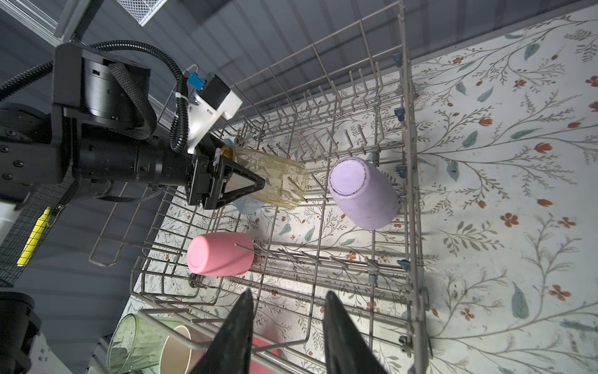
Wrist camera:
[request] Does the green cup at x=138, y=339 appear on the left or right relative to the tool tip?
[reply] left
[request] sideways offset the lavender tumbler vs gripper
Give it in inches. Count left as positive.
[reply] -3.1
[request] Work out how much the end effector should move sideways and vertically to point at the beige cup at x=179, y=359. Give it in inches. Positive means left and up.
[reply] (7.6, -13.0)
